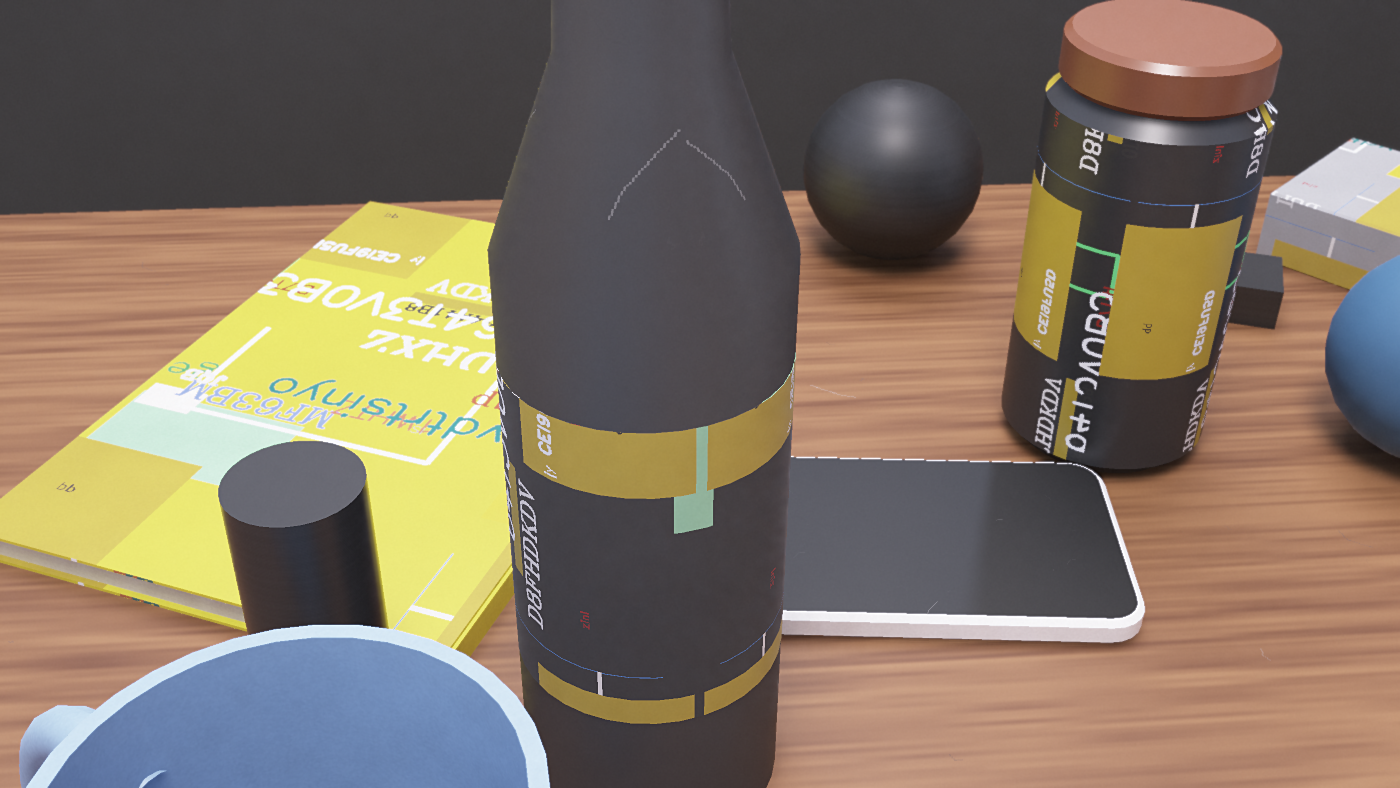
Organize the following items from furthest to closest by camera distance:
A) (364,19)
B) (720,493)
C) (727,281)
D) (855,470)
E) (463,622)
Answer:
(364,19) > (855,470) > (463,622) > (720,493) > (727,281)

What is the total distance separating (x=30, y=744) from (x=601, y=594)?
0.105 metres

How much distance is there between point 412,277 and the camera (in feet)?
1.760

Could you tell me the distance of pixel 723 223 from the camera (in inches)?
10.22

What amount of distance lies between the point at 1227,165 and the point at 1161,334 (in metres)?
0.052

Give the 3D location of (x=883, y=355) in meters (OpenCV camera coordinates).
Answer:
(0.063, -0.013, 0.512)

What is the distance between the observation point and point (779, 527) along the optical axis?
0.308 metres

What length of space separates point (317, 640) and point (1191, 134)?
0.874 ft

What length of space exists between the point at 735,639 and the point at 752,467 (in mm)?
43

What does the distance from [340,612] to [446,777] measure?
0.263 ft

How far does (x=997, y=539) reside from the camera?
41.6 cm

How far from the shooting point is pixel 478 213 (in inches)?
23.65

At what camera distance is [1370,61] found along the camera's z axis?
0.931 meters

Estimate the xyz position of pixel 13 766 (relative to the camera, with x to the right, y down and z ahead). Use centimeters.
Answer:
(-16.4, 8.9, 35.4)

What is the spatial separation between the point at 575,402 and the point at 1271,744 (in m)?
0.205

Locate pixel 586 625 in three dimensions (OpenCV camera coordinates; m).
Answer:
(-0.023, 0.047, 0.301)

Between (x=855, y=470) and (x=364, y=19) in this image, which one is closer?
(x=855, y=470)

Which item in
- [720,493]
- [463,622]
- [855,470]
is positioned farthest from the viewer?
[855,470]

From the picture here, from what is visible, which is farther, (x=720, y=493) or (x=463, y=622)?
(x=463, y=622)

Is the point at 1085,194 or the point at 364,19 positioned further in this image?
the point at 364,19

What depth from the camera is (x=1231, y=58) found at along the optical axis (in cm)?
38.8

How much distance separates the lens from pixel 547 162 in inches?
10.22

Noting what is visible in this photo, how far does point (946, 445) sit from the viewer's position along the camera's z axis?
468mm
